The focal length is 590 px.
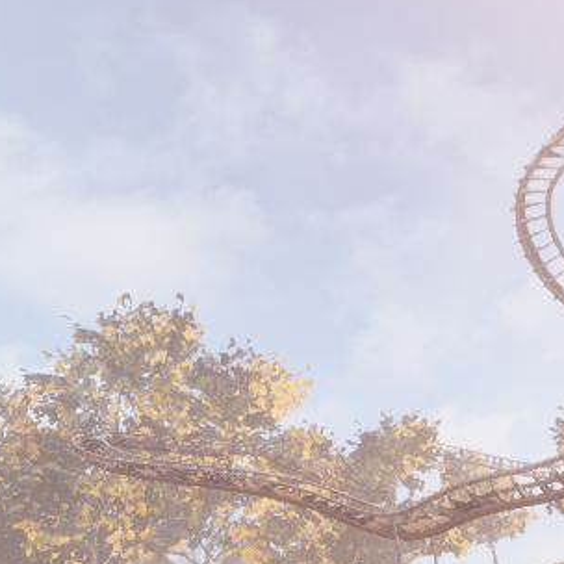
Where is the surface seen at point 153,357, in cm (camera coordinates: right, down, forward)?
(-1515, 833, 7595)

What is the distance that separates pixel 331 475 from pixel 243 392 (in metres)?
13.7

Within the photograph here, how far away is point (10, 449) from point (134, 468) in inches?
1065

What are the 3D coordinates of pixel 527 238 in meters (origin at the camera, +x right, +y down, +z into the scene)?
(13.31, -2.45, 30.94)

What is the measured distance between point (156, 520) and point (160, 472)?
28.2 metres

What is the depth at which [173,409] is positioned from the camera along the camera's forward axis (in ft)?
227

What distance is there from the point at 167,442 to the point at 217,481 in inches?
988

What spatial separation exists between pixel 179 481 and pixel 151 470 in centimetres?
231

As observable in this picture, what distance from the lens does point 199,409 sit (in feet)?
230

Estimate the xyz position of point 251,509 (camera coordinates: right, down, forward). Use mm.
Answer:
(-3065, 25750, 75567)

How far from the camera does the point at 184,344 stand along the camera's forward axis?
77.6m

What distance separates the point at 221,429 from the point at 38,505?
63.2ft

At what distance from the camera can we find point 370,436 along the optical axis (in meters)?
67.5

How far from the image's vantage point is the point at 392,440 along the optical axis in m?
62.0

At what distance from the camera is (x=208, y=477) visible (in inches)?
1495

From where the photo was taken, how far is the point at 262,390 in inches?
2926

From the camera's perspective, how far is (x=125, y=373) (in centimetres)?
7532

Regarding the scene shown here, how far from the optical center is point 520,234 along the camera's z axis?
3026 centimetres
